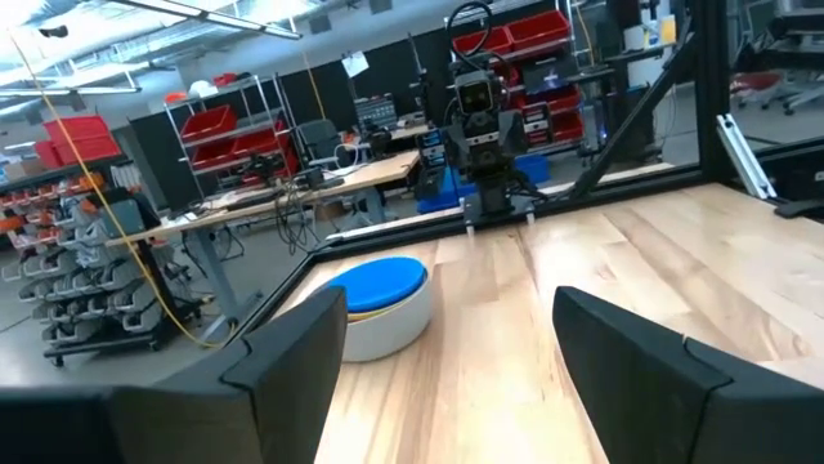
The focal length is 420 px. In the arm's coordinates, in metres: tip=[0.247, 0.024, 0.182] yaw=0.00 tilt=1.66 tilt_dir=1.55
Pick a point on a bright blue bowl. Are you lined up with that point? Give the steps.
Bright blue bowl: at (374, 284)
Where the gripper would land, going straight down: below the picture
Gap right in the picture: about -0.092 m
Gap up in the picture: about 0.363 m
Picture right, in the arm's axes = (cos(yaw), sin(yaw)) = (cos(0.00), sin(0.00)) = (1.000, 0.000)
Picture up, in the arm's axes = (-sin(yaw), cos(yaw)) = (0.000, 1.000)
Move = gap right * picture right + gap up * picture up = -0.092 * (1.000, 0.000) + 0.363 * (0.000, 1.000) = (-0.092, 0.363) m
New position = tip + move = (0.247, 0.024) + (-0.092, 0.363) = (0.155, 0.387) m
Distance to move = sqrt((-0.092)^2 + 0.363^2) = 0.374 m
Lined up (within 0.02 m)? 0.374 >= 0.02, so no
